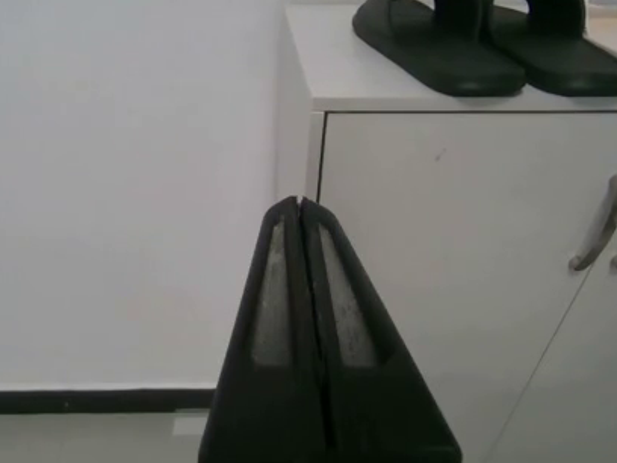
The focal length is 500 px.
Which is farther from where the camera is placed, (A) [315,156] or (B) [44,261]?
(B) [44,261]

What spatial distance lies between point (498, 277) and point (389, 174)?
15.1 cm

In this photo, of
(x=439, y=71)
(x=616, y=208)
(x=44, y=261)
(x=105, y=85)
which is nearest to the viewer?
(x=439, y=71)

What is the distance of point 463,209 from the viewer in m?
0.373

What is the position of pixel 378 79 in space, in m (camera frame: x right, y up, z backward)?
(0.045, 0.101, -0.333)

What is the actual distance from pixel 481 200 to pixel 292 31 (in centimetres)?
21.4

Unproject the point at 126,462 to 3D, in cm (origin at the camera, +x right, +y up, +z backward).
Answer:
(-32.3, -40.8, -83.1)

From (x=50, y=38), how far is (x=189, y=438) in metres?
0.686

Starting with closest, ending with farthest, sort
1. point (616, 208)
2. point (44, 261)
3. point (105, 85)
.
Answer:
point (616, 208), point (105, 85), point (44, 261)

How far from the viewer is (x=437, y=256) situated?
1.306 feet

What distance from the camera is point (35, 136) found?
0.572m

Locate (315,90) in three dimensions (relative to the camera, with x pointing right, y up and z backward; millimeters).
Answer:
(3, 88, -306)

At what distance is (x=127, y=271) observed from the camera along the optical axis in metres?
0.707

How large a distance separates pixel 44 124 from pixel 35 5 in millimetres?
137

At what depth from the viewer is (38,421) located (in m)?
0.857

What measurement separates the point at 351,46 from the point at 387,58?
0.129 ft

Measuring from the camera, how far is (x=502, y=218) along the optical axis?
15.15 inches

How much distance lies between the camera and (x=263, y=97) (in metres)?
0.580

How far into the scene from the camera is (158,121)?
58.4 centimetres

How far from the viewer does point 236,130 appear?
60.0 centimetres

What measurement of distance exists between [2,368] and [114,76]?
1.901 ft

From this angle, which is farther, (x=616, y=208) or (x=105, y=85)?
(x=105, y=85)

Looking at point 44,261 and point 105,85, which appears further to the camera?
point 44,261
